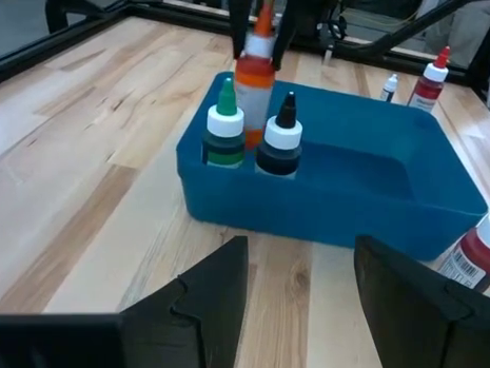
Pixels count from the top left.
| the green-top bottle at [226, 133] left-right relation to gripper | Left. |
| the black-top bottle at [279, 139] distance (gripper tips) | 152 mm. |
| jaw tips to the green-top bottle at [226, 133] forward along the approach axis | 156 mm. |
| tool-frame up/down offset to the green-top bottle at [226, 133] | 11 mm up. |
